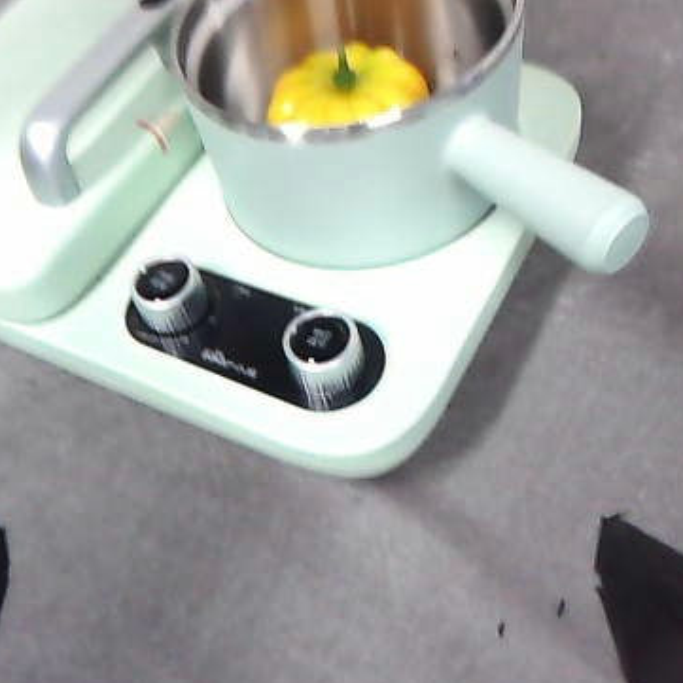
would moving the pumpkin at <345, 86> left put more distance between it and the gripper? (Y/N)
N
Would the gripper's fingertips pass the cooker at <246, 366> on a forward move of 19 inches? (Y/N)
Y
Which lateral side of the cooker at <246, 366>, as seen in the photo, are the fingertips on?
right
